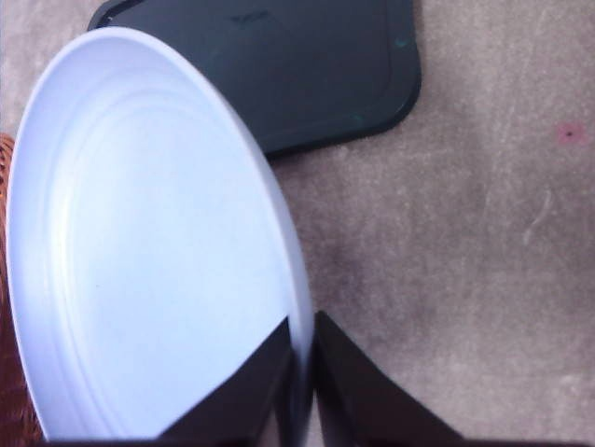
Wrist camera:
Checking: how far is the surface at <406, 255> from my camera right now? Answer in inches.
About 7.6 inches from the camera.

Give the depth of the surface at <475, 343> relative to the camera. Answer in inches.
6.8 inches or so.

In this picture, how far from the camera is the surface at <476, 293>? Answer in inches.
It's about 6.9 inches away.

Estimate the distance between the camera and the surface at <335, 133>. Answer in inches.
Looks like 8.4 inches.

